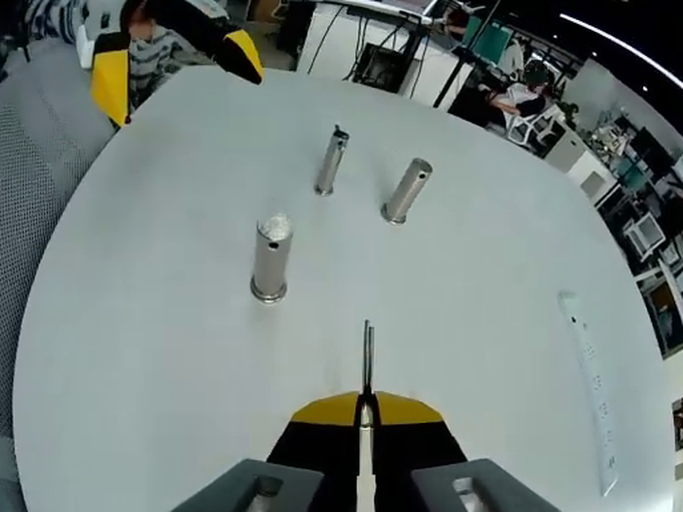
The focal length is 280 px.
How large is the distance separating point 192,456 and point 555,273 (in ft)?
1.469

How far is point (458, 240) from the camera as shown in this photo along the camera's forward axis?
28.0 cm

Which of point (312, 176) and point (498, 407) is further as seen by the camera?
point (312, 176)

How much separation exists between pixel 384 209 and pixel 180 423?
0.244 m

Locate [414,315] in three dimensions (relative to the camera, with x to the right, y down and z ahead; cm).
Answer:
(5.7, 4.6, 20.9)

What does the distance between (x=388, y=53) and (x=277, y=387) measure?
2.745 meters

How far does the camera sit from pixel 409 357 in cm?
18.8

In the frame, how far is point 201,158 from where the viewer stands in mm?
244

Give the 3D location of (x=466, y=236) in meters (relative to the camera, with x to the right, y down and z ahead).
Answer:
(0.137, -0.023, 0.289)

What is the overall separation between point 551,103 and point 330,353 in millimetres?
2798

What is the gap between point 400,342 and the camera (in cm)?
19.3

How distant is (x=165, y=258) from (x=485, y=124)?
96.77 inches

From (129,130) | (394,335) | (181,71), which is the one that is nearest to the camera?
(394,335)

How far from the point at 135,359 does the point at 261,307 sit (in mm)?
95

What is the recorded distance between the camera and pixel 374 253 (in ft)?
0.769

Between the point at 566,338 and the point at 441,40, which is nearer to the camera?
the point at 566,338

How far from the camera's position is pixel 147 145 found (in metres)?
0.237

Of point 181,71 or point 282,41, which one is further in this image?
point 282,41

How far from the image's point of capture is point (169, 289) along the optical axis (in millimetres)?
167

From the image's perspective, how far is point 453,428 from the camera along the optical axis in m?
0.162

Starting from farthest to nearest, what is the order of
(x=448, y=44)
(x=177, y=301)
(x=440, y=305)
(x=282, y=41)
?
(x=282, y=41) → (x=448, y=44) → (x=440, y=305) → (x=177, y=301)

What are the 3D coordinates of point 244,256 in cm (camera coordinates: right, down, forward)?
(-7.1, 0.0, 19.9)

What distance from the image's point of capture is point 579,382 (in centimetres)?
21.7
